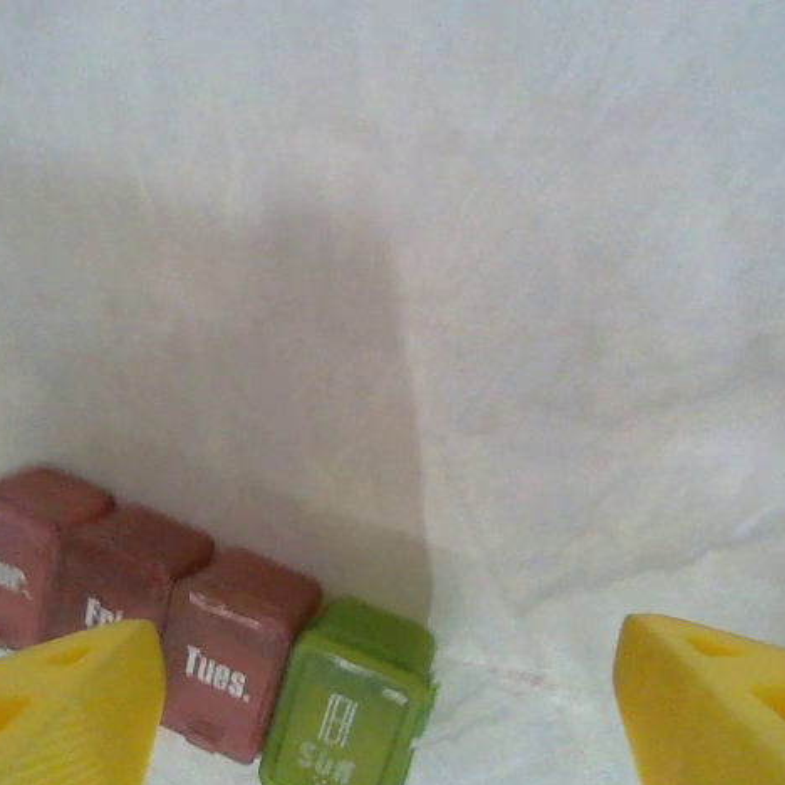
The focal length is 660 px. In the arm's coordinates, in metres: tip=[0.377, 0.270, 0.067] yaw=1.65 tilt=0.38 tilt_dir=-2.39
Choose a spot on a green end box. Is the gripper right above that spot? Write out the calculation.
Green end box: at (358, 691)
Spot straight below the gripper: (443, 525)
Gap right in the image ≈ -0.013 m
Gap up in the image ≈ -0.026 m
Image right, in the arm's axes = (cos(yaw), sin(yaw)) = (cos(1.65), sin(1.65)) = (-0.079, 0.997)
Image up, in the arm's axes = (-sin(yaw), cos(yaw)) = (-0.997, -0.079)
Move = gap right × image right + gap up × image up = -0.013 × (-0.079, 0.997) + (-0.026) × (-0.997, -0.079) = (0.027, -0.011) m
Target = tip + move = (0.377, 0.270) + (0.027, -0.011) = (0.404, 0.259) m
Length of the move = √(0.027² + (-0.011)²) = 0.029 m
Lined up (within 0.02 m)? 0.029 ≥ 0.02, so no
